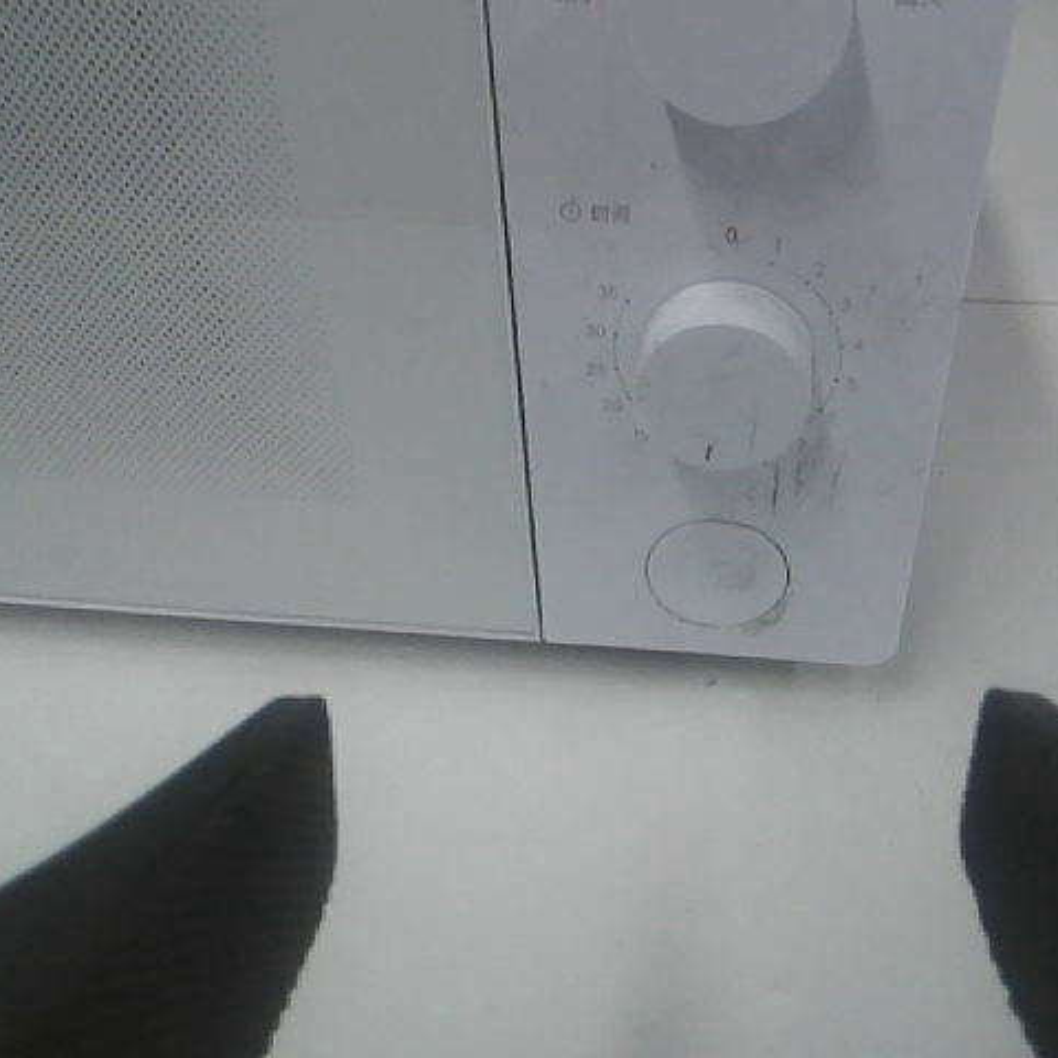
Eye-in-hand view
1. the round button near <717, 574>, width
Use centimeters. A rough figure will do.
roughly 4 cm
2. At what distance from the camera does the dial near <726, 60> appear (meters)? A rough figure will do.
Somewhere near 0.18 m.
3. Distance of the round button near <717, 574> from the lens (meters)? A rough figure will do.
The round button near <717, 574> sits about 0.27 m away.
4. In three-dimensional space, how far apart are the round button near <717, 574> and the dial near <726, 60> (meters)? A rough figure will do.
It's about 0.13 m.
